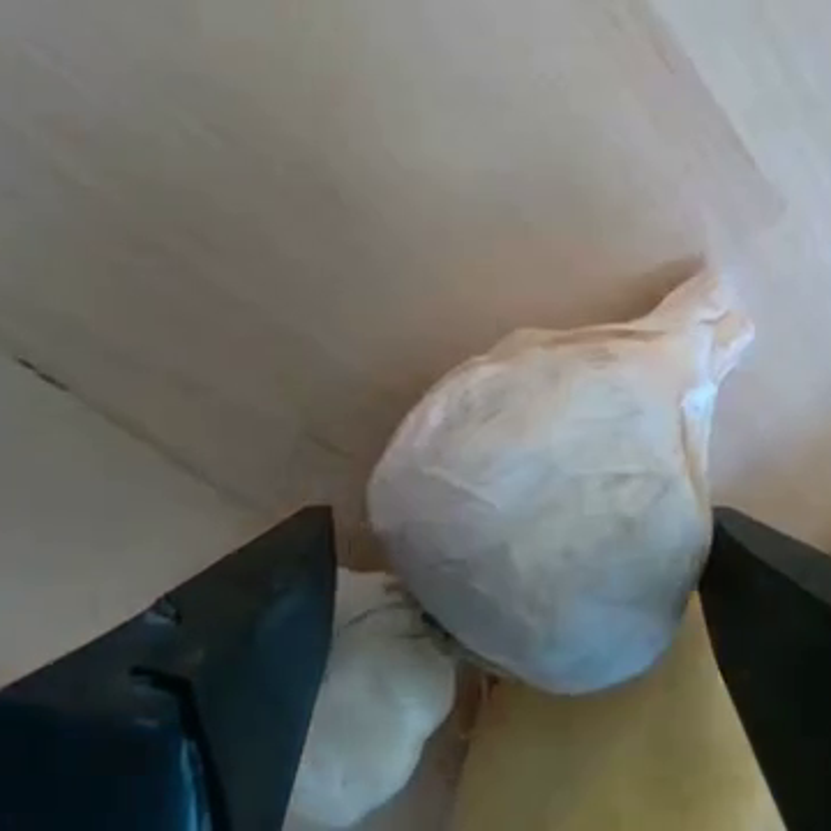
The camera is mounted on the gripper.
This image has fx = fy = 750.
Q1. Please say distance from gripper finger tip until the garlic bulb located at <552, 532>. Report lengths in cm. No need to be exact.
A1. The garlic bulb located at <552, 532> is 2 centimetres away.

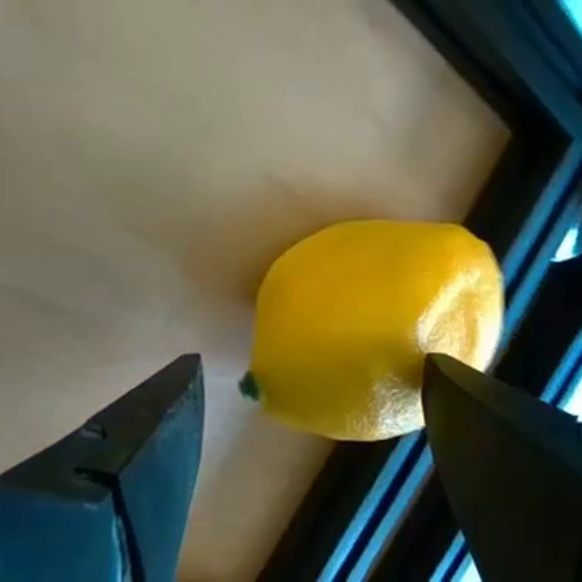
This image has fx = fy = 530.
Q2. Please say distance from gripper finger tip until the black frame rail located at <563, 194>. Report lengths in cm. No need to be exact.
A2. The black frame rail located at <563, 194> is 10 centimetres away.

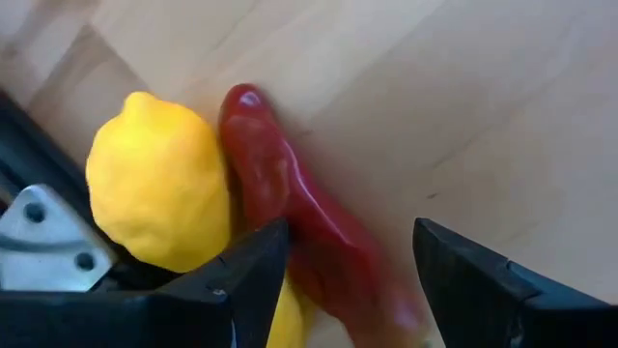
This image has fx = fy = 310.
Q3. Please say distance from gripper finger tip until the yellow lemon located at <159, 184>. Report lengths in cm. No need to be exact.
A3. The yellow lemon located at <159, 184> is 7 centimetres away.

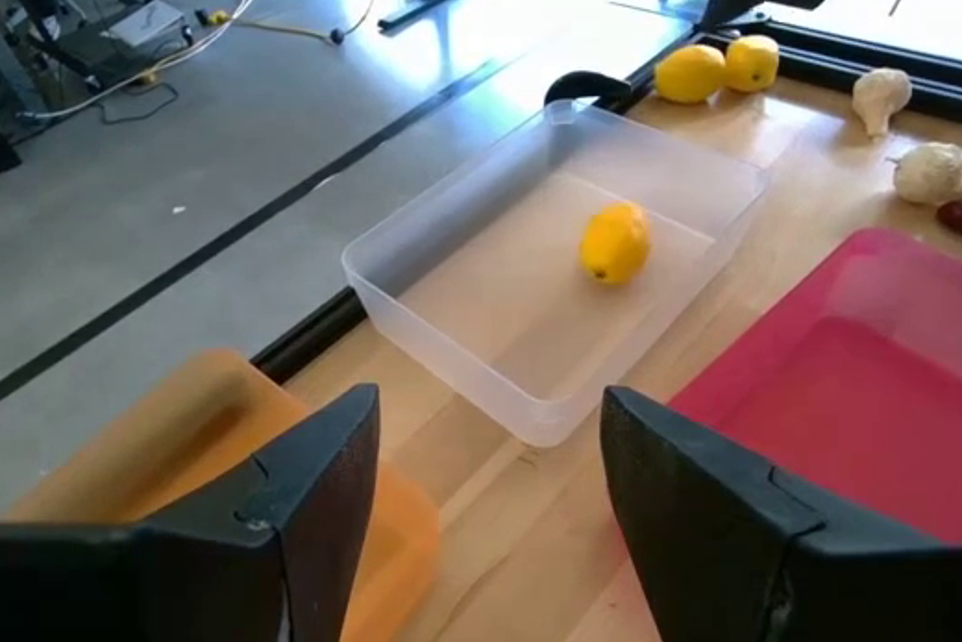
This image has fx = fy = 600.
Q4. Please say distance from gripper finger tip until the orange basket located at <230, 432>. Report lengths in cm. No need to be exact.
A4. The orange basket located at <230, 432> is 32 centimetres away.

